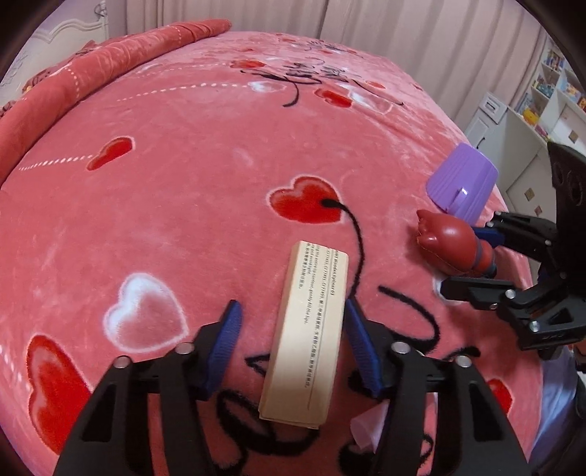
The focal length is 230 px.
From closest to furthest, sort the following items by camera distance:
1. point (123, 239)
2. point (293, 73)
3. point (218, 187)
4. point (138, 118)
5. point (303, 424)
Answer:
1. point (303, 424)
2. point (123, 239)
3. point (218, 187)
4. point (138, 118)
5. point (293, 73)

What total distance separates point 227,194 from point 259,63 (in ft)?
1.405

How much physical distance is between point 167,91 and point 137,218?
0.278 meters

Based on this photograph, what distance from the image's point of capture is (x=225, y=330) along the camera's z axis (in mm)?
91

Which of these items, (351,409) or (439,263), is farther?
(439,263)

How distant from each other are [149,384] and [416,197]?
8.78 inches

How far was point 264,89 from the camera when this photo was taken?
10.29 inches

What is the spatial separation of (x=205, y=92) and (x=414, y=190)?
0.300 m

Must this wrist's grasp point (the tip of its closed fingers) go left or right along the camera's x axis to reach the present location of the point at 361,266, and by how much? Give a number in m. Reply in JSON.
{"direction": "right", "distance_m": 0.043}

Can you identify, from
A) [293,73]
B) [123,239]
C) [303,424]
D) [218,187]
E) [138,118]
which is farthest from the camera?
[293,73]

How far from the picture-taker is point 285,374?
84mm

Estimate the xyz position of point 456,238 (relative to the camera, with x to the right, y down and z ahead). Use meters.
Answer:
(0.108, -0.009, 0.118)

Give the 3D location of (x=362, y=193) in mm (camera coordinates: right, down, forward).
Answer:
(56, -46, 165)

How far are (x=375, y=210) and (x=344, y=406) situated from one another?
13.2cm

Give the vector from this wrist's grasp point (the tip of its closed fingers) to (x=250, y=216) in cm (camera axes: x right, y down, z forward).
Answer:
(-2.5, -5.7, 0.9)

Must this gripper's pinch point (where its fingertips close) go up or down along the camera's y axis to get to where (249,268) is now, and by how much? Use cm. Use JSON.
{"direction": "up", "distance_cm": 2.6}

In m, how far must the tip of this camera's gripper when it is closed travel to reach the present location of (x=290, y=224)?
0.053

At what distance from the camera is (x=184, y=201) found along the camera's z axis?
0.140 metres

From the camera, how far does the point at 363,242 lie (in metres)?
0.141

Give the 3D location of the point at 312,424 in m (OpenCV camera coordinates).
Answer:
(0.009, 0.073, 0.075)

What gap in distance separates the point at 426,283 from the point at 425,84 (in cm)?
184.9

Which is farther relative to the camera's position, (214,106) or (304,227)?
(214,106)

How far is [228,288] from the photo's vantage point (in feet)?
0.377

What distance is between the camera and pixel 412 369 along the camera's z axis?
62 mm

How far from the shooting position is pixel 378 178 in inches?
7.04

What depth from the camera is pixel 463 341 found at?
0.369ft

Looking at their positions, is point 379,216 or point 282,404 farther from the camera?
point 379,216
